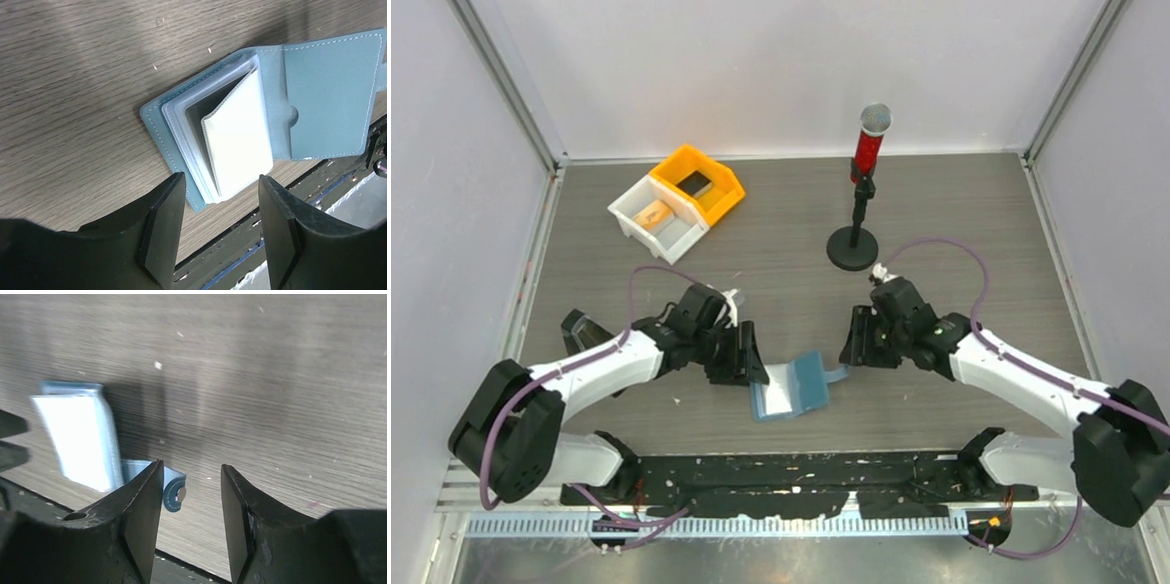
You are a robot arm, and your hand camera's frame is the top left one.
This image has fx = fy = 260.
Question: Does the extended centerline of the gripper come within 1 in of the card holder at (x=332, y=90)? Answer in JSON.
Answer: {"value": false}

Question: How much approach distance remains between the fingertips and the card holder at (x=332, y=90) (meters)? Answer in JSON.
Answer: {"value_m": 0.056}

